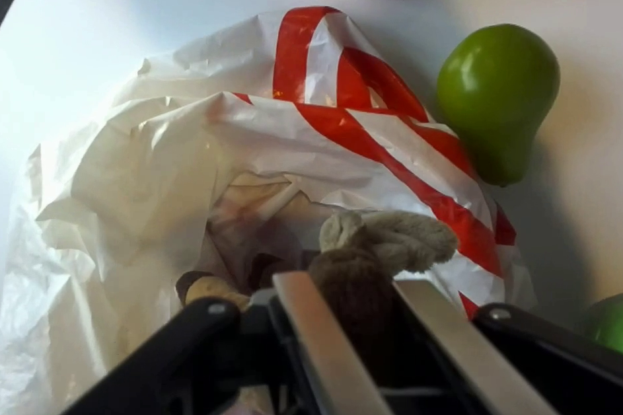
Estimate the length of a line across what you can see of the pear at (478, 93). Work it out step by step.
Actual span ≈ 6.6 cm
Opposite edges: (437, 77), (543, 120)
Span in the image = √((543 - 437)² + (120 - 77)²) = 114 px
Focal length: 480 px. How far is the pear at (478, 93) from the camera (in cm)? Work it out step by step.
Depth = focal length · actual span / span in the image = 480 · 6.6 / 114 = 27.8 cm
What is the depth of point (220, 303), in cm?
11.9
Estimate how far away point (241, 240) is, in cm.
35.6
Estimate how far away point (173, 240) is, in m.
0.307
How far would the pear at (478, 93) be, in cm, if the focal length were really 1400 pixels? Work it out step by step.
Depth = focal length · actual span / span in the image = 1400 · 6.6 / 114 = 81.1 cm
